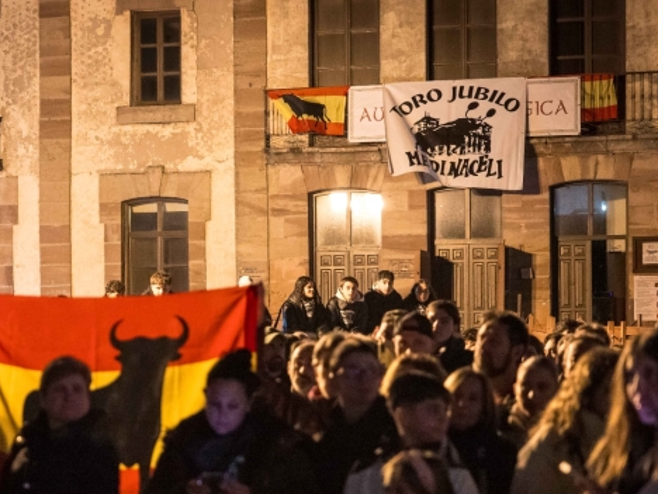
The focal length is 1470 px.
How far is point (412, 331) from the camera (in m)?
8.91
